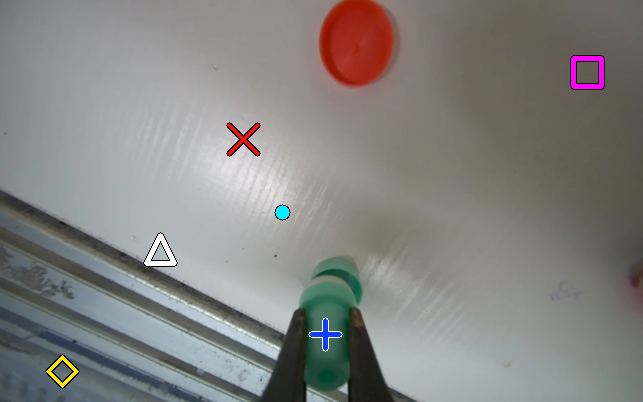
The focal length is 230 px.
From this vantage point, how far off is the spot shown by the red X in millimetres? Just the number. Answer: 100
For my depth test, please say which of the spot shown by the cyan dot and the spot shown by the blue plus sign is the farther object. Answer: spot shown by the cyan dot
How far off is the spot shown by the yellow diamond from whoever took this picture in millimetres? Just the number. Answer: 138
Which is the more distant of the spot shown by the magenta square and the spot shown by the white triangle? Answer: spot shown by the white triangle
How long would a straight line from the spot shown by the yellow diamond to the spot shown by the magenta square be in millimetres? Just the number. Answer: 307
